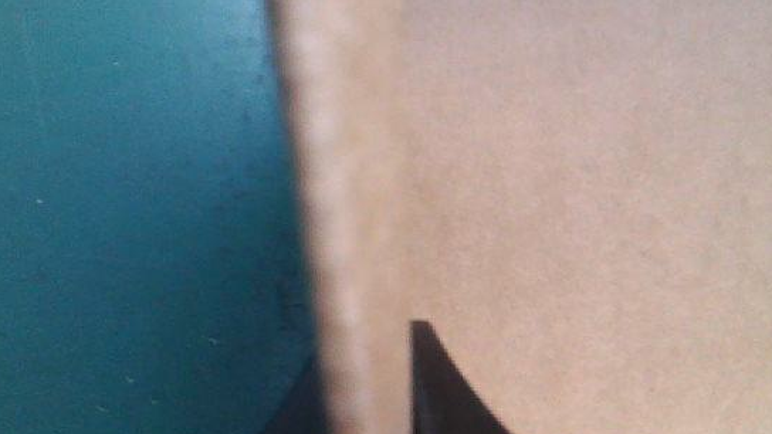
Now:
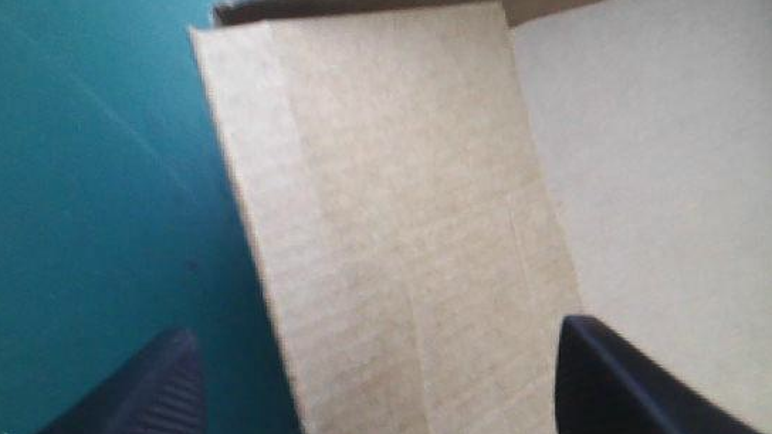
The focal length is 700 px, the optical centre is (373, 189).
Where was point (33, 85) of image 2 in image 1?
out of view
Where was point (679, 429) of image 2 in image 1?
on the gripper
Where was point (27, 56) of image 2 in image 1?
out of view
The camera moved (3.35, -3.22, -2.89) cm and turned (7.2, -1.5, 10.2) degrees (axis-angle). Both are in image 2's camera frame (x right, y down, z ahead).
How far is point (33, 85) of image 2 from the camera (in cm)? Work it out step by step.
Match in image 1: out of view, so can't triangulate
Depth ≈ 23.7 cm
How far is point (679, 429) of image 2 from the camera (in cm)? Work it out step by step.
Match in image 1: it moves with the camera, so can't triangulate
Depth ≈ 8.2 cm
